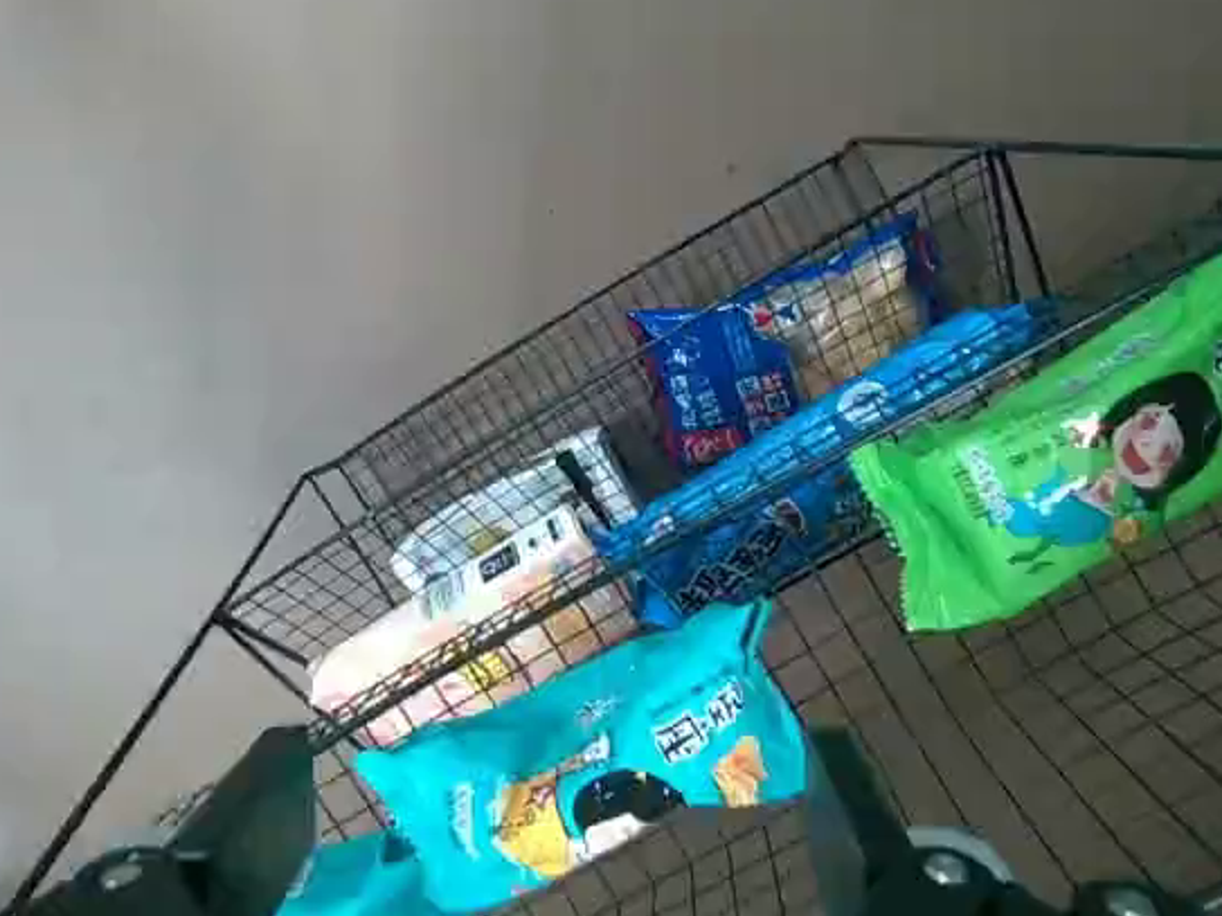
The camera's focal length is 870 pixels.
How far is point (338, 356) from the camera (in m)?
0.604
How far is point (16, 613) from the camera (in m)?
0.644
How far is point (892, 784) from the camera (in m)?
0.608
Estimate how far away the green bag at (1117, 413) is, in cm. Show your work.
Actual size ≈ 4.7 cm
Edge pixels: (1082, 346), (1172, 518)
Apparent size = √((1172 − 1082)² + (518 − 346)²) = 194 px
Distance = focal length × actual size / apparent size = 870 × 4.7 / 194 = 21.1 cm
